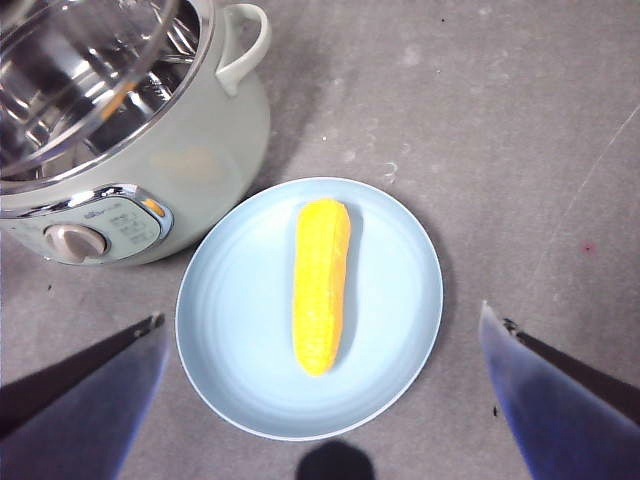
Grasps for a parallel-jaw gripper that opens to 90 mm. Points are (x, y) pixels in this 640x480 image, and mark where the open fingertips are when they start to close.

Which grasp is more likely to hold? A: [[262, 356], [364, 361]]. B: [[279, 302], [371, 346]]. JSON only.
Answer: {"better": "B", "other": "off_balance"}

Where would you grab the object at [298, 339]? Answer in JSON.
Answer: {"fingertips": [[289, 291], [360, 288]]}

